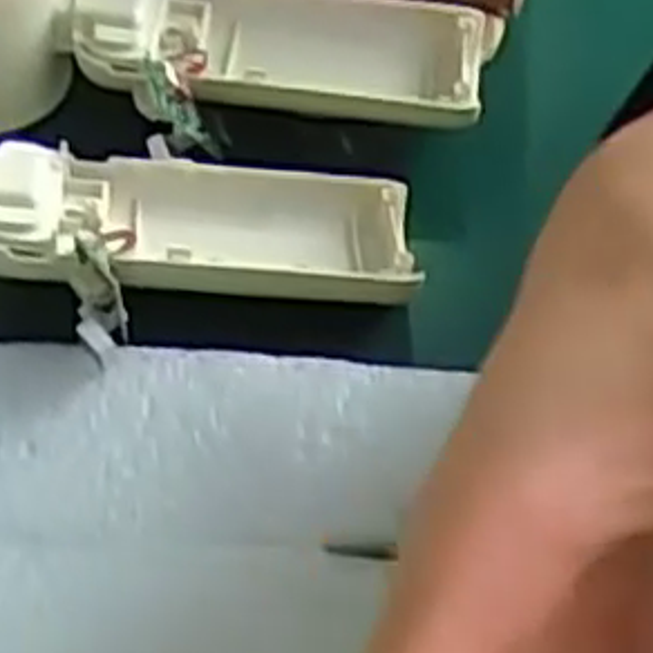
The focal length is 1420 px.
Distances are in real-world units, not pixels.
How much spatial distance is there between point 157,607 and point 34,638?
0.03 metres

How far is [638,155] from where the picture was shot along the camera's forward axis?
242 millimetres

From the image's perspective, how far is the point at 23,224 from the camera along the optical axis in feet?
1.07

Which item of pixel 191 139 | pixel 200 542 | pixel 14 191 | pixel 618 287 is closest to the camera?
pixel 618 287

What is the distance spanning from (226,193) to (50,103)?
6.7 cm

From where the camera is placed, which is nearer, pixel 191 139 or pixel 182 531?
pixel 182 531

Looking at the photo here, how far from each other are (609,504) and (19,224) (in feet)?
0.60

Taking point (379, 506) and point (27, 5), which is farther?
point (27, 5)

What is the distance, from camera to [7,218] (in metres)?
0.33

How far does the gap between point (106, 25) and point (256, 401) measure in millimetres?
119

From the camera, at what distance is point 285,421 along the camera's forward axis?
1.016 ft

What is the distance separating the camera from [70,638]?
27.4cm

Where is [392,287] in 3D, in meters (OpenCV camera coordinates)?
(0.016, -0.009, 0.336)

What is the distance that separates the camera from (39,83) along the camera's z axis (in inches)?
15.38

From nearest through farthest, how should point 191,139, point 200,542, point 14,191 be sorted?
point 200,542 → point 14,191 → point 191,139

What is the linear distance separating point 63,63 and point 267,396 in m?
0.13

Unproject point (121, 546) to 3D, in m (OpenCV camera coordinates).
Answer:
(-0.042, 0.045, 0.289)

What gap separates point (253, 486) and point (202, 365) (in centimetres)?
3.5

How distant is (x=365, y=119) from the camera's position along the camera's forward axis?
1.241 ft

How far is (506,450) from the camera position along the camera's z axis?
187 mm

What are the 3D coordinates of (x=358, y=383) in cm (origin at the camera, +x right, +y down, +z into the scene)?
(0.7, 1.3, 32.0)

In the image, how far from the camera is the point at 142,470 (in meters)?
0.30
